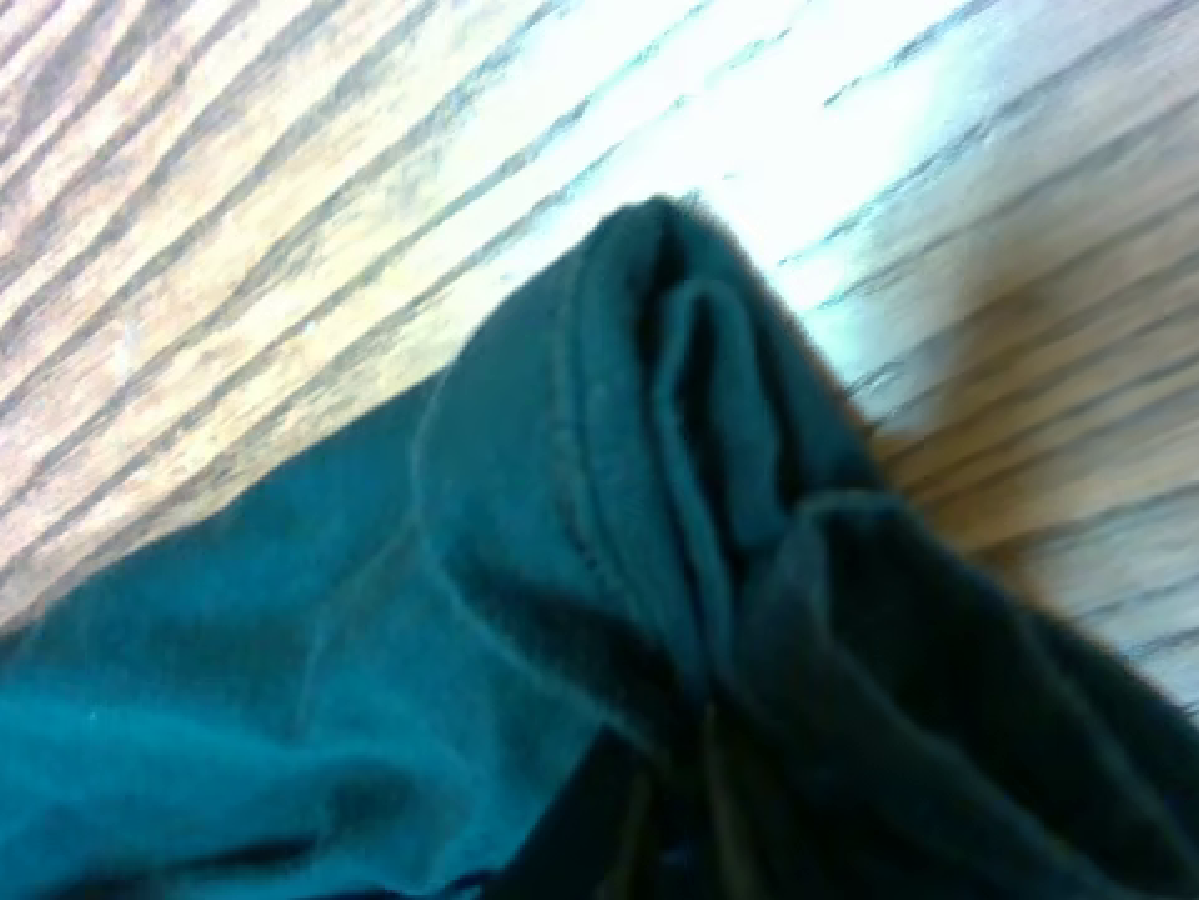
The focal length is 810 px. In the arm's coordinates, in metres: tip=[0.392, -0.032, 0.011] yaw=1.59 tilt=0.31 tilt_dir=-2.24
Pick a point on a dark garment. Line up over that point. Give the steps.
Dark garment: at (598, 566)
Spot straight below the gripper: (710, 664)
Gap right in the picture ≈ -0.011 m
Gap up in the picture ≈ 0.020 m
Picture right, in the arm's axes = (cos(yaw), sin(yaw)) = (cos(1.59), sin(1.59)) = (-0.019, 1.000)
Picture up, in the arm's axes = (-sin(yaw), cos(yaw)) = (-1.000, -0.019)
Move = gap right · picture right + gap up · picture up = -0.011 · (-0.019, 1.000) + 0.020 · (-1.000, -0.019) = (-0.020, -0.011) m
New position = tip + move = (0.392, -0.032) + (-0.020, -0.011) = (0.372, -0.043) m
Length of the move = √((-0.020)² + (-0.011)²) = 0.023 m
Lined up already (within 0.02 m)? 0.023 ≥ 0.02, so no
